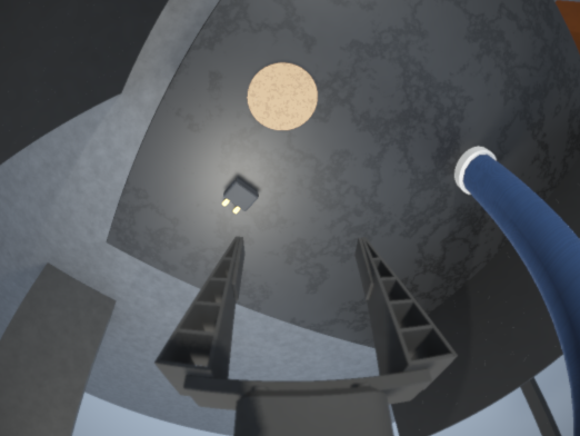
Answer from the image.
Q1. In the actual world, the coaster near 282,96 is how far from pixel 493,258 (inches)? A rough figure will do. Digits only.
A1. 25

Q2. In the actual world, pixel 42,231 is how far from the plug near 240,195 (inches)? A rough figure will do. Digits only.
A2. 67

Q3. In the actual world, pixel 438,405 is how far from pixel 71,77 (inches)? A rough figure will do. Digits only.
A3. 48

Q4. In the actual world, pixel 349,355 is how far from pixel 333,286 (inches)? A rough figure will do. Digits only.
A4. 76

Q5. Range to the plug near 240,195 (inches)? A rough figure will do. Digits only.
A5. 18

